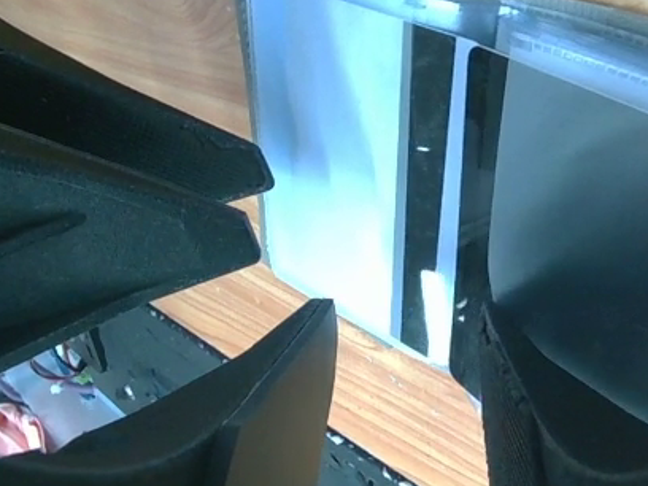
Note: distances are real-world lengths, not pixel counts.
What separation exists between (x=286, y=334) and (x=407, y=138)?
0.052 m

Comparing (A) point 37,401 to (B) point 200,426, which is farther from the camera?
(A) point 37,401

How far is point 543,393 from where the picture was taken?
0.289ft

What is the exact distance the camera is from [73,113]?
0.549 feet

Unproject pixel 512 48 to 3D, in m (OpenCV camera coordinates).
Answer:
(0.033, -0.034, 0.116)

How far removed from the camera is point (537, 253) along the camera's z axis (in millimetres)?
128

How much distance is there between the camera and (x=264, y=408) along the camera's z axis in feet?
0.293

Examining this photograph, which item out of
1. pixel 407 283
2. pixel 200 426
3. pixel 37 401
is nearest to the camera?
pixel 200 426

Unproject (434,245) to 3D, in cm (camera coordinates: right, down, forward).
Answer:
(2.6, 0.1, 15.4)

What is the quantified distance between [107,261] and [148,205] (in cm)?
1.7

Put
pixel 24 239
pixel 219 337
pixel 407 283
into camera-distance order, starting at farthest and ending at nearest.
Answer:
pixel 219 337, pixel 407 283, pixel 24 239

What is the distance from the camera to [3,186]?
0.466 ft

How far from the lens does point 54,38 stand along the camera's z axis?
31.5cm

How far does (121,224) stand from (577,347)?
96 mm

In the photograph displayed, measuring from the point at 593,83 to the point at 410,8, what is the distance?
1.70 inches

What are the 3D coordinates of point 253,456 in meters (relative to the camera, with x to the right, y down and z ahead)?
(-0.008, 0.025, 0.083)

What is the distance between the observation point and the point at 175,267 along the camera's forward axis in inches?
6.08

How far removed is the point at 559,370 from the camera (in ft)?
0.316

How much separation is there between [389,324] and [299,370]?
0.249 feet

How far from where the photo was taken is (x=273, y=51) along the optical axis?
0.556 ft

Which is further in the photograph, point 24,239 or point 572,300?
point 24,239

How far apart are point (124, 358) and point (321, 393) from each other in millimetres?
329

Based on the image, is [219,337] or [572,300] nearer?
[572,300]
